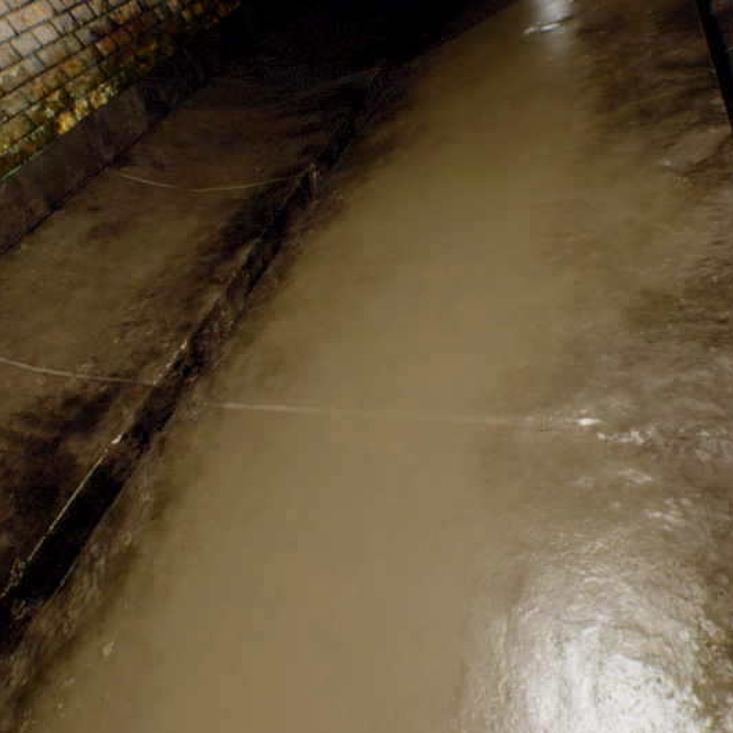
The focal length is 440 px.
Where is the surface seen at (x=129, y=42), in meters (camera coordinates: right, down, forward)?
(-1.59, -2.18, 2.88)

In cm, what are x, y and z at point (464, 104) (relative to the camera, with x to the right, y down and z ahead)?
(49, -133, 215)

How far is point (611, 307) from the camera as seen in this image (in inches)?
41.0

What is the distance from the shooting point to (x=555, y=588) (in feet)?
2.49

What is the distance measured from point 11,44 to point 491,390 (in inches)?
124

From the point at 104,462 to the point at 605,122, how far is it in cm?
203

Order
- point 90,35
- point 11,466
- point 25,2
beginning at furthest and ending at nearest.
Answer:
point 90,35 → point 25,2 → point 11,466

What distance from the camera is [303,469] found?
3.79ft

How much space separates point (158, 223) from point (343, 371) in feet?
5.38

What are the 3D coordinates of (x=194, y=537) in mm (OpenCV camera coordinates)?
(-444, 437, 1178)

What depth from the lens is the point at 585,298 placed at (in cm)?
109

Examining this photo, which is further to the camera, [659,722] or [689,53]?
[689,53]

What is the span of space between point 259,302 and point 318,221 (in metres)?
0.51

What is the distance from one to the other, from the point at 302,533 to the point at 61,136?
9.28ft

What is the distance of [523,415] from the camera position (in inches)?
38.4

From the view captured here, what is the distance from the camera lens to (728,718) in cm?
59

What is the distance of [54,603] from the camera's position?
1.25 m

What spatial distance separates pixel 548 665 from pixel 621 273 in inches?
34.5

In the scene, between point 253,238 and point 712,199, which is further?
point 253,238

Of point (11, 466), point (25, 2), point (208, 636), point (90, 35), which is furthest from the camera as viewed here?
point (90, 35)

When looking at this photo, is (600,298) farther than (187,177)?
No

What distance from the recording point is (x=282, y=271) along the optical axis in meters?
1.87

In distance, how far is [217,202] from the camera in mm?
2310
